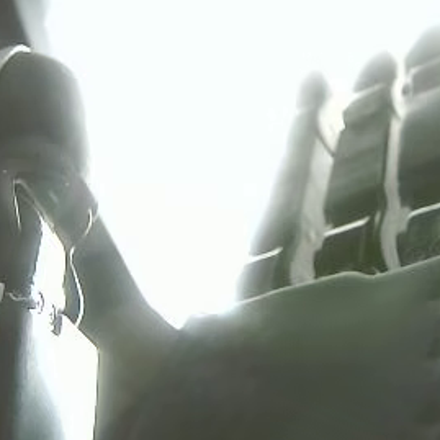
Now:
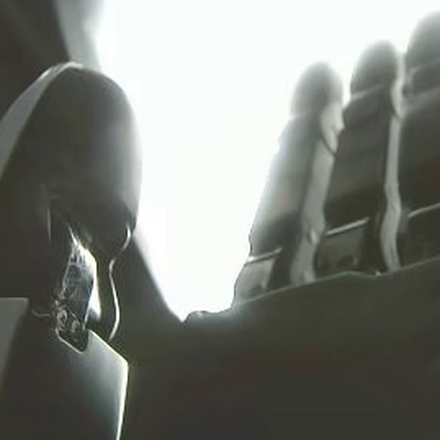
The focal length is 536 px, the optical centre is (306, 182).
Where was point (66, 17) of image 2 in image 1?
[28, 17]
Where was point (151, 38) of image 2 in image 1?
[111, 34]
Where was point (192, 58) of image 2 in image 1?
[152, 51]
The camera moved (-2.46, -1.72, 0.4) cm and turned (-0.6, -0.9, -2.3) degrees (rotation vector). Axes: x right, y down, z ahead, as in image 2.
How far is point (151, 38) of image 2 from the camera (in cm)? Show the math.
In image 1: (111, 34)
Lens distortion: small
With the camera's turn undone = (111, 34) rotated by (0.6, 0.9, 2.3) degrees = (126, 21)
Shift in x = 126 - 151 = -25 px
Pixels from centre = 126 - 306 = -180 px
Depth = (focal length · move right - pixels from centre · move ahead) / shift = (536 · (-2.46) - (-180) · 0.4) / (-25) = (-1318.56 - (-72)) / (-25) = -1246.56 / (-25) = 49.9 cm
